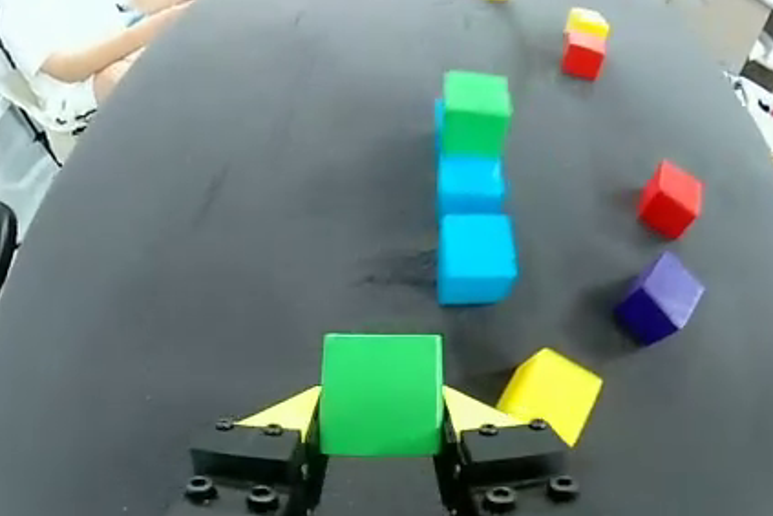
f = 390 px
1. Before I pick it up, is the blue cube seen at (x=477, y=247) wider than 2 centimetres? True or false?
True.
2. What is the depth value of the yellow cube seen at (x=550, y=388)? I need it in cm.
13.1
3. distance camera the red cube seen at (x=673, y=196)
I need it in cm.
17.1
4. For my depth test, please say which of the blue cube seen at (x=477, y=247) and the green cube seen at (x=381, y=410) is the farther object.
blue cube
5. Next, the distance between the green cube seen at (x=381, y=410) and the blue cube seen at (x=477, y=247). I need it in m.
0.094
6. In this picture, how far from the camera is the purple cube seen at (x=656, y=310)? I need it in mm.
145
